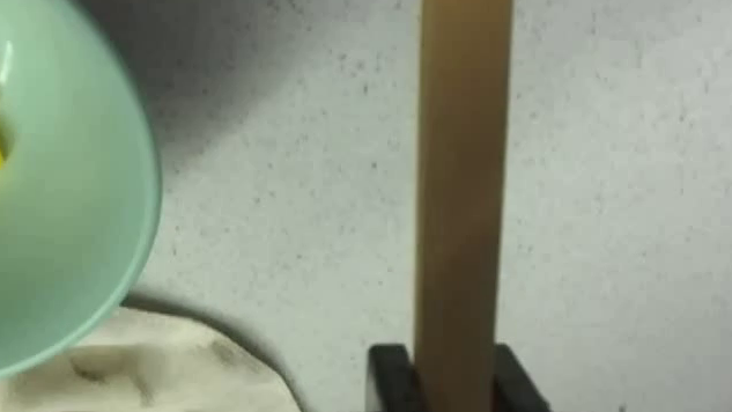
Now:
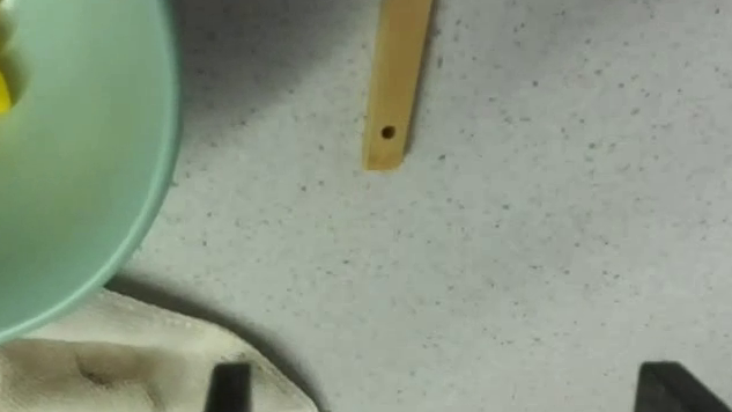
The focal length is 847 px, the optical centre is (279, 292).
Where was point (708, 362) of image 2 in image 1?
[613, 311]
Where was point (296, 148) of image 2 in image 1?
[248, 169]
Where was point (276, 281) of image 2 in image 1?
[239, 278]
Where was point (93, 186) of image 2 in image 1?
[85, 235]
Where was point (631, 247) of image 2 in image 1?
[541, 223]
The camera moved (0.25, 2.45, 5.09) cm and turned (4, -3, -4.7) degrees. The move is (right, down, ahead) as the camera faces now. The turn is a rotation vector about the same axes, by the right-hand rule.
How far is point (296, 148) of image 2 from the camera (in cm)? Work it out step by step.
Match in image 1: (248, 169)
Lens distortion: small
Corrected for the turn = (248, 169) rotated by (-4, 3, 4.7) degrees = (300, 229)
Parallax in y = 229 − 148 = 81 px
Pixels from centre = 229 − 292 = -63 px
Depth = (focal length × move down − pixels from centre × move ahead) / parallax = (847 × 2.45 − (-63) × 5.09) / 81 = (2075.15 − (-320.67)) / 81 = 2395.82 / 81 = 29.6 cm
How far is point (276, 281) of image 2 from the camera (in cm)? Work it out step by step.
Match in image 1: (239, 278)
Lens distortion: small
Corrected for the turn = (239, 278) rotated by (-4, 3, 4.7) degrees = (282, 336)
Parallax in y = 336 − 281 = 55 px
Pixels from centre = 336 − 292 = 44 px
Depth = (focal length × move down − pixels from centre × move ahead) / parallax = (847 × 2.45 − 44 × 5.09) / 55 = (2075.15 − 223.96) / 55 = 1851.19 / 55 = 33.7 cm
